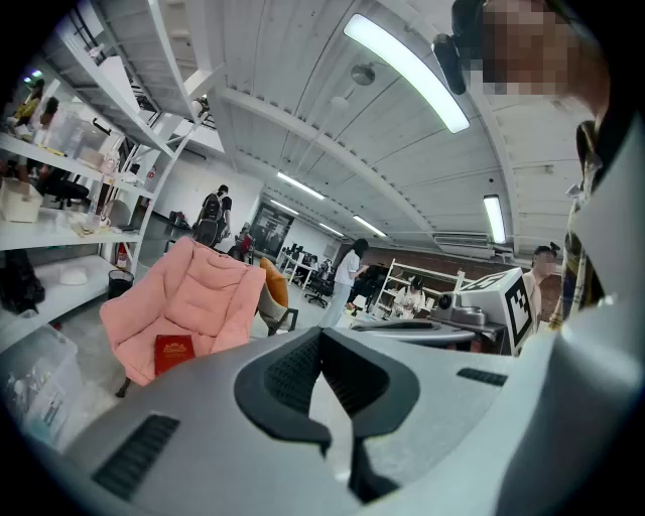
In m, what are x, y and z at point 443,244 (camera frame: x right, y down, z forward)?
(2.947, -0.286, 3.076)

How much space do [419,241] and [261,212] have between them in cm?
492.4

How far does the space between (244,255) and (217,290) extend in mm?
3364

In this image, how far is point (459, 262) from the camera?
298.8 centimetres

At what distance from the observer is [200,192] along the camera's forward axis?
12.324 ft

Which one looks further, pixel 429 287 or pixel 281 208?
pixel 281 208

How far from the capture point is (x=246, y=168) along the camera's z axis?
4.056 meters

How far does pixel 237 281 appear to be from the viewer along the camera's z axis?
91.5 centimetres

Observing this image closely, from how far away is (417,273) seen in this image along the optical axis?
3.689m

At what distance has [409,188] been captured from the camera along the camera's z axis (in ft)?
7.993

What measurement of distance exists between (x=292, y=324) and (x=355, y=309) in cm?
158.2

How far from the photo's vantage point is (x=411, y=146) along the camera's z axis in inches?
61.72

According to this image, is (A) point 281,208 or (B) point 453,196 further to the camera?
(A) point 281,208

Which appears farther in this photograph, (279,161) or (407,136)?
(279,161)

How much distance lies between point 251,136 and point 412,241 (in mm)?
5003

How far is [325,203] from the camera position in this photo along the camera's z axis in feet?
14.771

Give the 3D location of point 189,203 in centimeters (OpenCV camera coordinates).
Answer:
(-397.8, -162.4, 367.0)
